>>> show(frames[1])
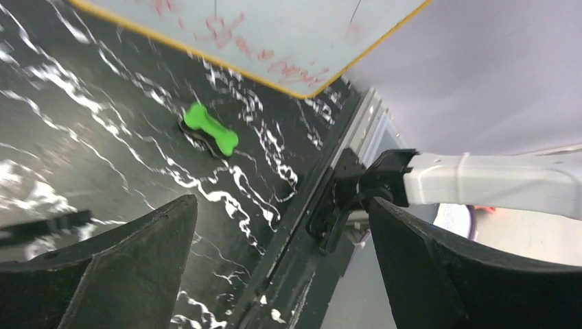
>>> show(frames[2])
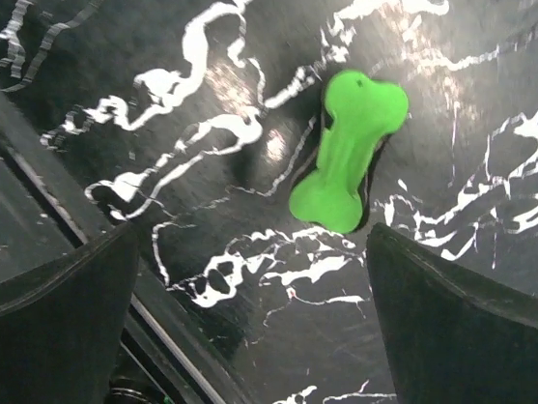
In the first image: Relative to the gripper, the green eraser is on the left.
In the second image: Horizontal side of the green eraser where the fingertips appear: left
